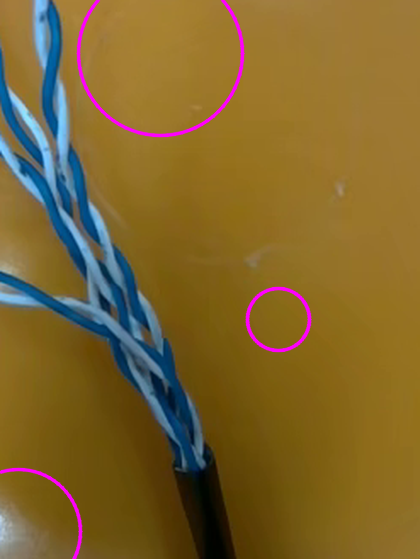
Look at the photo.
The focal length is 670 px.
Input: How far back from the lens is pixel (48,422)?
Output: about 9.1 cm
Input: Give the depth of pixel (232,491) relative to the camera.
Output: about 9.5 cm
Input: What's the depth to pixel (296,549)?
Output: about 9.8 cm
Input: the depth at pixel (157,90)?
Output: about 7.8 cm
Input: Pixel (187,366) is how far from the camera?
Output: about 8.8 cm
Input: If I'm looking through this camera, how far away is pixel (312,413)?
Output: about 9.0 cm
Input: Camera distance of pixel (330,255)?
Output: about 8.2 cm
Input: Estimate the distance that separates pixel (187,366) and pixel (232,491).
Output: about 2.1 cm
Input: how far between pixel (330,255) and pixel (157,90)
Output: about 2.9 cm
